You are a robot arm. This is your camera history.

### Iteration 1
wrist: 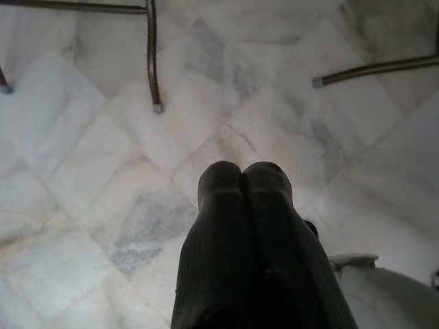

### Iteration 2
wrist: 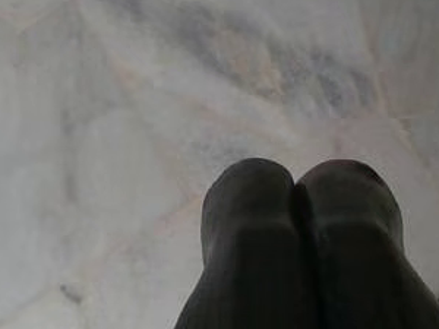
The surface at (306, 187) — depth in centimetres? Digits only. 8.8
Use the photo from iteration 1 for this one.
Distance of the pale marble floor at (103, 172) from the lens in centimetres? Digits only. 71.0
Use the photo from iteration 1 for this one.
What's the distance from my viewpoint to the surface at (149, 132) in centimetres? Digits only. 70.7
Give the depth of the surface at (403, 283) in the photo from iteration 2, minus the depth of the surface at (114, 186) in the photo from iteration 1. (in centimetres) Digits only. -63.5
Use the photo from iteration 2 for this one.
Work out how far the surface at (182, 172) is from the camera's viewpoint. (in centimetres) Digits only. 70.8
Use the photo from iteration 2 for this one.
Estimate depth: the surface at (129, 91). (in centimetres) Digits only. 73.9
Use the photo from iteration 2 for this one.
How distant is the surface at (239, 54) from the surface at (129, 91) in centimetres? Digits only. 14.0
